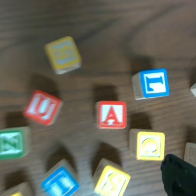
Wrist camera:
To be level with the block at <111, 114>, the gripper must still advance 0.098 m.
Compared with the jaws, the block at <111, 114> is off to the right.
